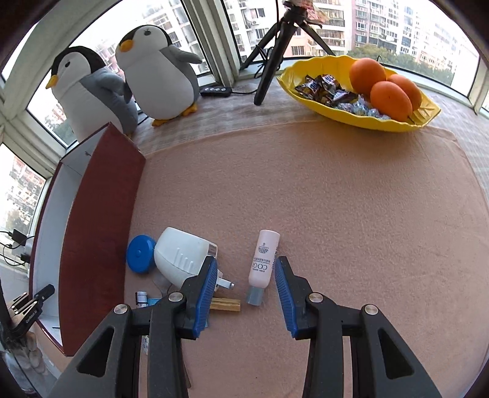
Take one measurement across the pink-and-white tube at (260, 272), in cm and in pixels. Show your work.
Physical span ≈ 7.2 cm
Opposite edges: (252, 305), (271, 230)
Apparent span = √((271 - 252)² + (305 - 230)²) = 77 px
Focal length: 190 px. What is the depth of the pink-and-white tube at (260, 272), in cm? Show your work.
Depth = focal length × physical span / apparent span = 190 × 7.2 / 77 = 17.8 cm
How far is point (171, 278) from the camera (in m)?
0.152
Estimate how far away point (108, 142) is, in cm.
20.3
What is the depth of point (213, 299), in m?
0.164
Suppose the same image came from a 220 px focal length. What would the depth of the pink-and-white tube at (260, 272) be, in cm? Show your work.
Depth = focal length × physical span / apparent span = 220 × 7.2 / 77 = 20.6 cm
